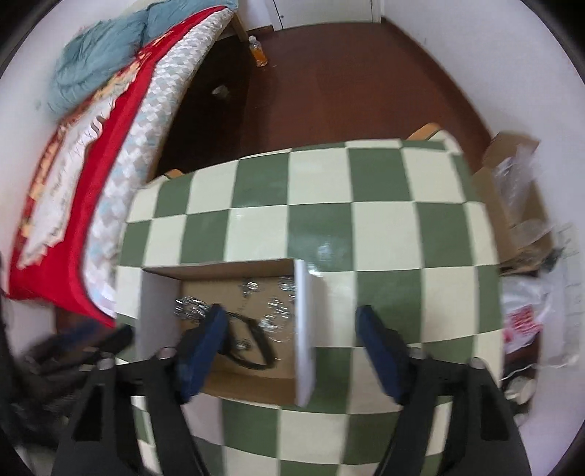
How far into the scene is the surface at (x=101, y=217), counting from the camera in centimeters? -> 33.3 cm
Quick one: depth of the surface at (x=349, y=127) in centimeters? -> 80.5 cm
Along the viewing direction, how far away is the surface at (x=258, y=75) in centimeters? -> 102.9 cm
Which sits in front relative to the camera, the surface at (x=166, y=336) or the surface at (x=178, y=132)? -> the surface at (x=166, y=336)
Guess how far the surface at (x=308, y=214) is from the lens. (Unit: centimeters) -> 25.8 cm
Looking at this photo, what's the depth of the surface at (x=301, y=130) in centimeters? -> 84.5 cm
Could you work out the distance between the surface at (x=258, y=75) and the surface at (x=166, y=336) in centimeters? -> 137.7 cm
